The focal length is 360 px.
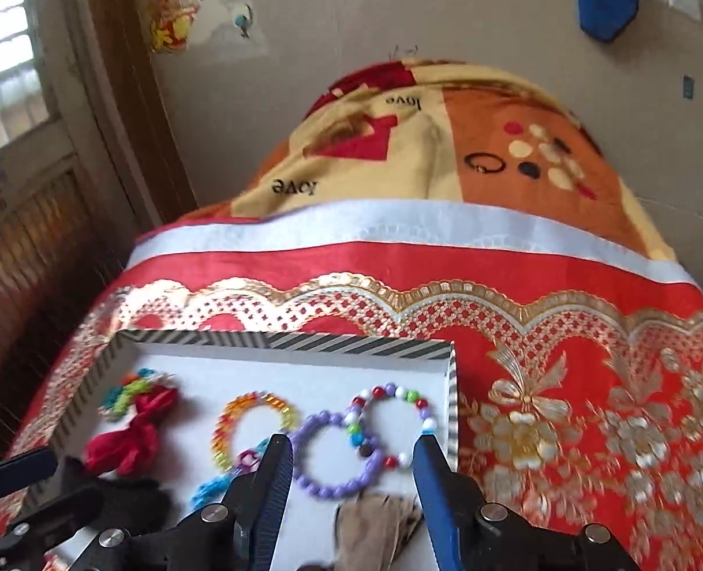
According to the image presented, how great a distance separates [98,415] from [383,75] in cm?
59.3

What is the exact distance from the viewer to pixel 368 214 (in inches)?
13.39

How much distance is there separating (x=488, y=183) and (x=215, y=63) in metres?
0.542

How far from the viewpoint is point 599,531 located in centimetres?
5.5

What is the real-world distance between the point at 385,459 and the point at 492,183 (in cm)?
29.4

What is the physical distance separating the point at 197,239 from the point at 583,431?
16.78 inches

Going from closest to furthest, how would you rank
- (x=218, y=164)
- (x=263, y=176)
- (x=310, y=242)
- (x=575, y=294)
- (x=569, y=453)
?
1. (x=569, y=453)
2. (x=575, y=294)
3. (x=310, y=242)
4. (x=263, y=176)
5. (x=218, y=164)

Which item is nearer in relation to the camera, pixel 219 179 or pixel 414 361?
pixel 414 361

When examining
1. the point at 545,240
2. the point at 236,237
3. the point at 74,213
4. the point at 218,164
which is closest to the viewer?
the point at 545,240

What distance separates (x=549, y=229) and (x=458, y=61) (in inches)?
13.95

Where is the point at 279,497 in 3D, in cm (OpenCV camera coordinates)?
(-2.1, 6.0, 8.8)

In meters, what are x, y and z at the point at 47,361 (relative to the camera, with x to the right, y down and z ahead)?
(-0.498, 0.094, 0.416)

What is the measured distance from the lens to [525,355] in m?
0.260

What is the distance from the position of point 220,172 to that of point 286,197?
1.293 ft

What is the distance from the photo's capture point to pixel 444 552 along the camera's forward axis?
6.5 centimetres

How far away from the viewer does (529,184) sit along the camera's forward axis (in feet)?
1.111

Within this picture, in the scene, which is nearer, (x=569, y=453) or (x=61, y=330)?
(x=569, y=453)

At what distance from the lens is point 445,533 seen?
0.222 ft

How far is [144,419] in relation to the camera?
0.234 m

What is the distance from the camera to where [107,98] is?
49.0 centimetres

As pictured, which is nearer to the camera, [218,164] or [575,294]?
[575,294]

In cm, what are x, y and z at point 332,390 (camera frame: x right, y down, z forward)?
(-1.4, 7.9, 26.2)

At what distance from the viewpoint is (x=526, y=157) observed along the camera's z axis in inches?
14.69
